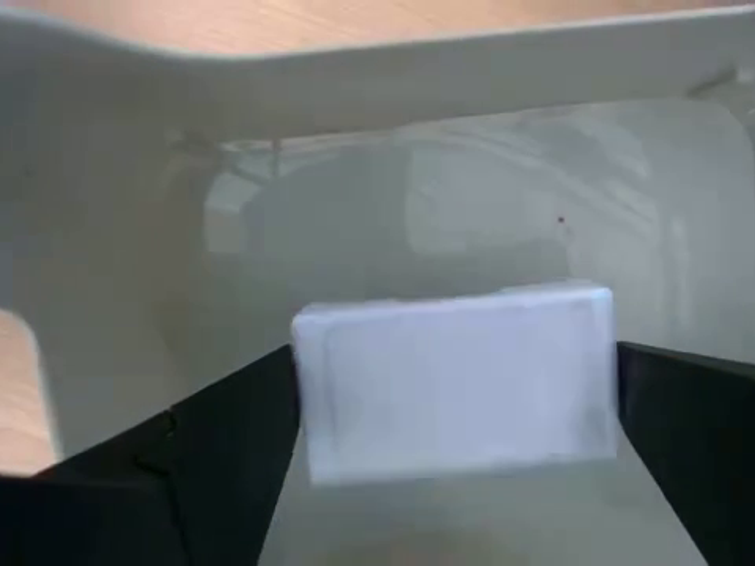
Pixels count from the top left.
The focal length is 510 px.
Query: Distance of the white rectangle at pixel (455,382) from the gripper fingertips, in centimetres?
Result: 1.0 cm
